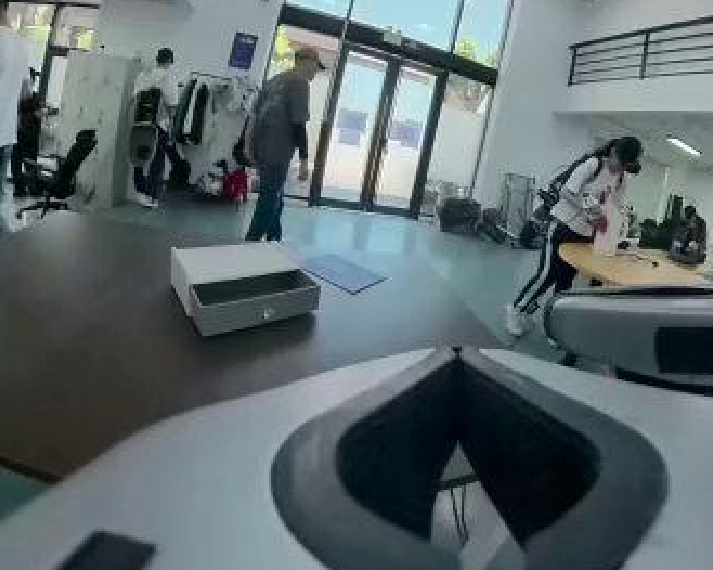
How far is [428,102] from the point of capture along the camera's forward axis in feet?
14.376

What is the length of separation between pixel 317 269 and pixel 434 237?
3.705m

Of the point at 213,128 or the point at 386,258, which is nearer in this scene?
the point at 386,258

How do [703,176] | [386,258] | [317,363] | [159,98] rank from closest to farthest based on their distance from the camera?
[317,363]
[386,258]
[159,98]
[703,176]

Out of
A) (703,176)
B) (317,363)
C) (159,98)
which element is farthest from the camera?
(703,176)

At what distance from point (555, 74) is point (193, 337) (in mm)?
6178

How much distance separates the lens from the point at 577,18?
362.9 cm

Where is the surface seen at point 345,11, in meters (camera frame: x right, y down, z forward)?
(-0.381, -3.772, 3.662)

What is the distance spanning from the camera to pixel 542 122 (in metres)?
4.394

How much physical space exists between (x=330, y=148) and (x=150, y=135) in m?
2.317

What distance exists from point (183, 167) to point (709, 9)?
714.0 cm

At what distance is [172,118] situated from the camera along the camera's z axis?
3.504 metres

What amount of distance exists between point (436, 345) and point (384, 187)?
174.52 inches

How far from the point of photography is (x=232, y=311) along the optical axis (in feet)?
1.974

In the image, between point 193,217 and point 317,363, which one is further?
point 193,217

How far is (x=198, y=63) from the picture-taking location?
137.73 inches

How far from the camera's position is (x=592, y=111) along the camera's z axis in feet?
12.100

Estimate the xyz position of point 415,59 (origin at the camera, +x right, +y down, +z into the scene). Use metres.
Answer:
(0.729, -3.315, 4.039)

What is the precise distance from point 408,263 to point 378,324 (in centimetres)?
38.4

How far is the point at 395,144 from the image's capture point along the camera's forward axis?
4.571 metres

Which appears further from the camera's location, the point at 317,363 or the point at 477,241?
the point at 477,241

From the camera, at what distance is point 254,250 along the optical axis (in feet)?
2.578

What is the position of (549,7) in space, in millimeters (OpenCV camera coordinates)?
(3123, -4689, 3577)
